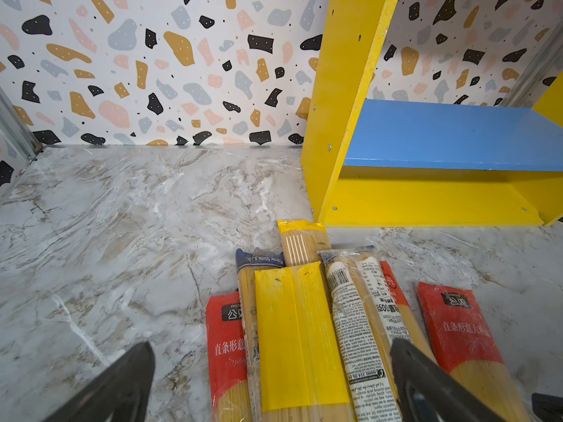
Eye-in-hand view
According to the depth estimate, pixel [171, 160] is 532 mm from the camera.
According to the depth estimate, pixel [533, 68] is 621 mm from the camera.
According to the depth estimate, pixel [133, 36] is 450 mm from the camera.
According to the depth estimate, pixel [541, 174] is 529 mm from the camera.
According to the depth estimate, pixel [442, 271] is 415 mm from the camera.
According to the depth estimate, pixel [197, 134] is 598 mm from the camera.
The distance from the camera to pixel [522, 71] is 633 mm.
